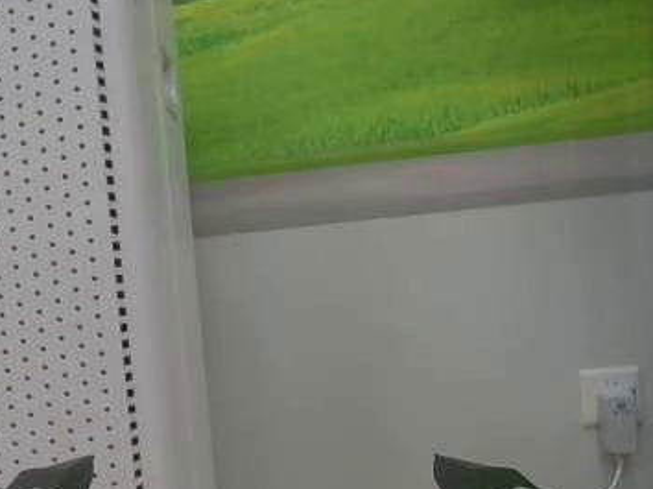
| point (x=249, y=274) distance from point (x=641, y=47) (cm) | 65 |
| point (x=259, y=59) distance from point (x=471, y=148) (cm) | 34 |
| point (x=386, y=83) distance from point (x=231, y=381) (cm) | 50 |
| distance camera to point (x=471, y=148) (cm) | 112 |
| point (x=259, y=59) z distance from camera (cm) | 111 |
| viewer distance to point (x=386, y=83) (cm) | 112 |
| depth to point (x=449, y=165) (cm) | 112 |
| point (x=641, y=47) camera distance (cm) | 113 |
